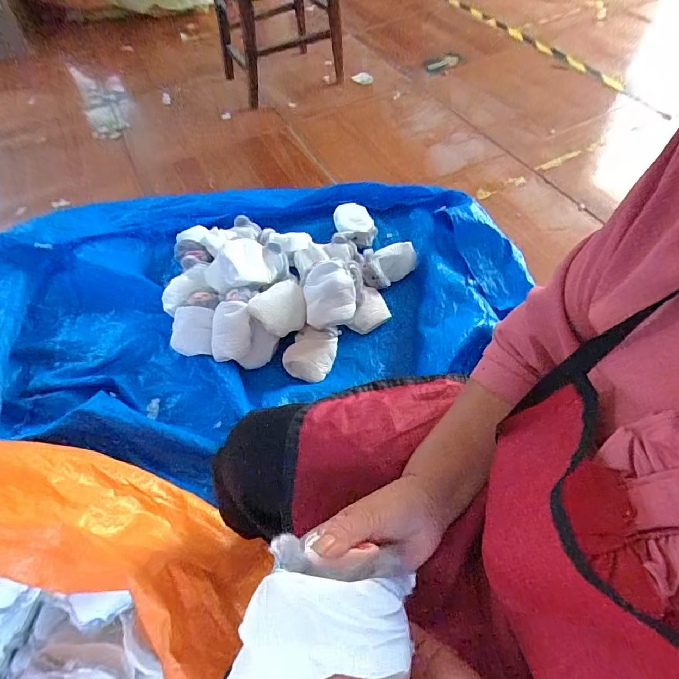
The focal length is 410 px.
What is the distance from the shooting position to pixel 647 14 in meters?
1.96

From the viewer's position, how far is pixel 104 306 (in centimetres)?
108.1

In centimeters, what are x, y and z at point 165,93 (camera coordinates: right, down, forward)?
(-58.6, -82.8, 137.2)

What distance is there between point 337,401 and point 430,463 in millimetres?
119

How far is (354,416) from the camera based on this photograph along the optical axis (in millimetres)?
428

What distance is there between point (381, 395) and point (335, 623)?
235 millimetres

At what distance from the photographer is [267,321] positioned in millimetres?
946

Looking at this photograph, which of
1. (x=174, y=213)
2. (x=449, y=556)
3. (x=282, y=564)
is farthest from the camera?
(x=174, y=213)

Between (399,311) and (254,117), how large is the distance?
0.92m

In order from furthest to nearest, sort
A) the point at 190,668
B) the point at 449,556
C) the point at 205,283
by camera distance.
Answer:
the point at 205,283
the point at 190,668
the point at 449,556

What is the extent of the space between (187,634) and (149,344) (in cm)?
71.5

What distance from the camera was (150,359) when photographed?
1.02 m

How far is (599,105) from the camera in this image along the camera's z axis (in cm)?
165.8

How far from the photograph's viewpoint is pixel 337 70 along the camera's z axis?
1.83m

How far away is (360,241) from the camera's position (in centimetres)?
112.9

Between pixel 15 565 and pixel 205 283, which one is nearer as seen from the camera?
pixel 15 565

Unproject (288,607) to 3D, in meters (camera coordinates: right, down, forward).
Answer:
(-0.035, 0.184, 0.280)

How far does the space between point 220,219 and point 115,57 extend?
1.14 meters

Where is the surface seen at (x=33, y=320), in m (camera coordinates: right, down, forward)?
(-0.779, -0.048, 1.036)

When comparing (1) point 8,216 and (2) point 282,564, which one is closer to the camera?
(2) point 282,564

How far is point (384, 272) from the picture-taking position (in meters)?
1.09

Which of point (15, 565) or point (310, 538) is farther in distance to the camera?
point (15, 565)

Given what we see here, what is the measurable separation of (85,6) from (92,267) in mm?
1122
